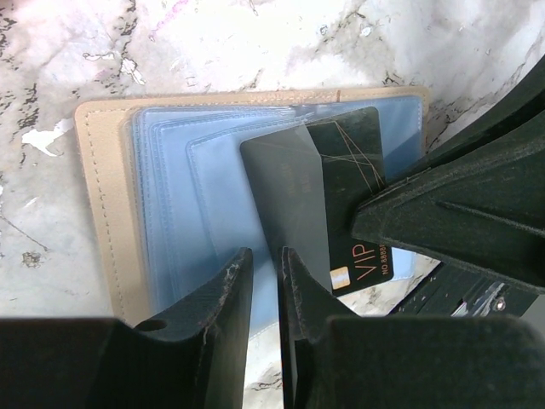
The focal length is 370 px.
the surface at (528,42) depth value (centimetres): 22.1
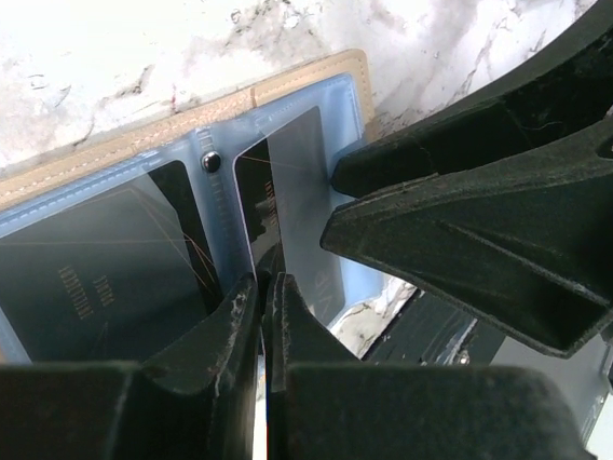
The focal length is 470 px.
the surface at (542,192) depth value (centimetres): 12.3
